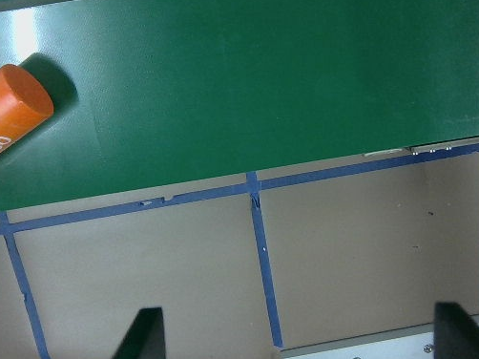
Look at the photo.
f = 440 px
Prompt: How far from the tips of my gripper is the orange cylinder? A rough figure will do.
Response: roughly 26 centimeters

